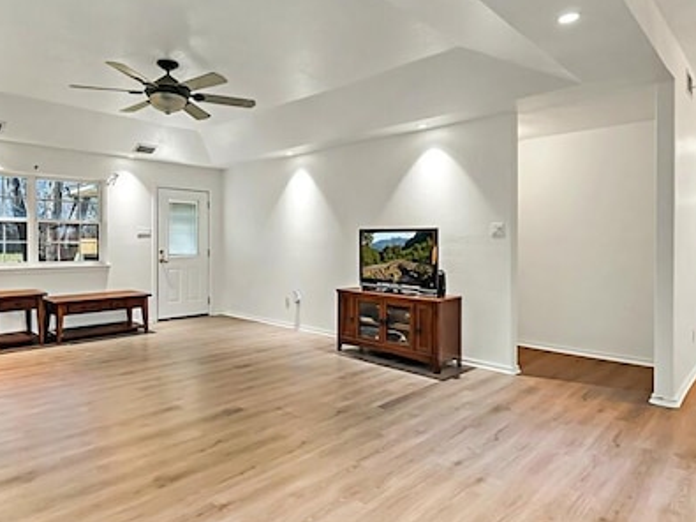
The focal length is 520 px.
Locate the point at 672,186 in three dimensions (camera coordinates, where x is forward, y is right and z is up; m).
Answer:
(4.12, 2.35, 0.53)

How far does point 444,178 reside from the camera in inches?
223

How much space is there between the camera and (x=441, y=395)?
14.0 feet

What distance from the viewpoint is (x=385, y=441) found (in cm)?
323

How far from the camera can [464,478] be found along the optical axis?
9.08 ft

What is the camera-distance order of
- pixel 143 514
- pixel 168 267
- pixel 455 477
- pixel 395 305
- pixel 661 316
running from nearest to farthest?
pixel 143 514 → pixel 455 477 → pixel 661 316 → pixel 395 305 → pixel 168 267

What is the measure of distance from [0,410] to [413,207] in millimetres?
4340

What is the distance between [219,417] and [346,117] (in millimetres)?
3651

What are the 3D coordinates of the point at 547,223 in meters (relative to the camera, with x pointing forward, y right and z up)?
(6.28, 2.25, 0.42)

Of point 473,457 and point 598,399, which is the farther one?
point 598,399

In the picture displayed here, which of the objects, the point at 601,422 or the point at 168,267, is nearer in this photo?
the point at 601,422

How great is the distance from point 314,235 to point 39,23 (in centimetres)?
409

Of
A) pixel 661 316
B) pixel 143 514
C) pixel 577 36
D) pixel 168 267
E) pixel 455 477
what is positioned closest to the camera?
pixel 143 514

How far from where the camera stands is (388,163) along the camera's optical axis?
618 centimetres

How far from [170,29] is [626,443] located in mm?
4143

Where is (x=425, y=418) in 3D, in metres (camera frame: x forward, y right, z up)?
(3.69, 0.53, -1.11)

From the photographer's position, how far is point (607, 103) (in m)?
4.74

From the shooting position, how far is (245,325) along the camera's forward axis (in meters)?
7.59

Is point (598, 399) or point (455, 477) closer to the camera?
point (455, 477)

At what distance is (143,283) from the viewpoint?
759cm

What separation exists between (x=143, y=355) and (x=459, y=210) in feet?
12.1

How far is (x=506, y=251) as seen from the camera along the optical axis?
5174 mm

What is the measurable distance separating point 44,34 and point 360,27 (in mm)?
2345
